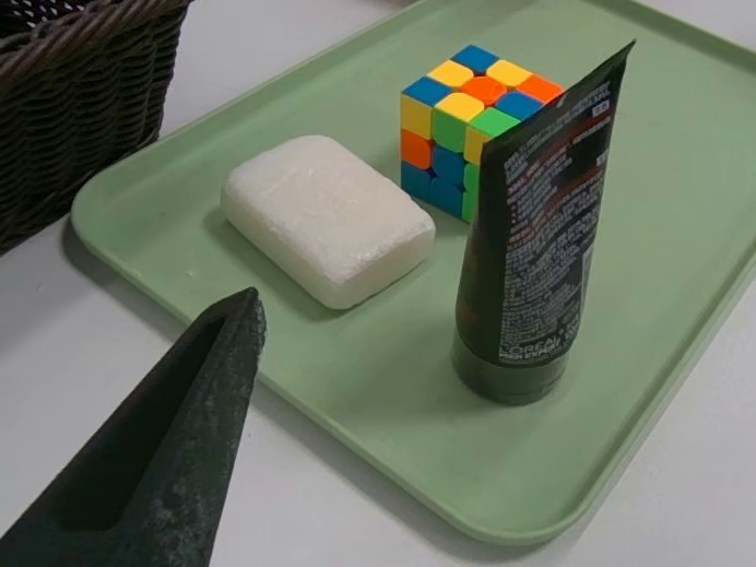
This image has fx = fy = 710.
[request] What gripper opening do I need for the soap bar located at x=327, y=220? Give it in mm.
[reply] roughly 86 mm
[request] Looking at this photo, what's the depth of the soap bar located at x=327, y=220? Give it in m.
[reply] roughly 0.300 m
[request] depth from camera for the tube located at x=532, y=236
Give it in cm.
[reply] roughly 21.6 cm
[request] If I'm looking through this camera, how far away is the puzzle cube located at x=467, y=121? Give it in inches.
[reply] roughly 12.0 in
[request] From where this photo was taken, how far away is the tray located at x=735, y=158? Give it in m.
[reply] roughly 0.400 m
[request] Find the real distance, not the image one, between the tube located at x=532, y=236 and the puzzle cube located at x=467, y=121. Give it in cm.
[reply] roughly 11.0 cm
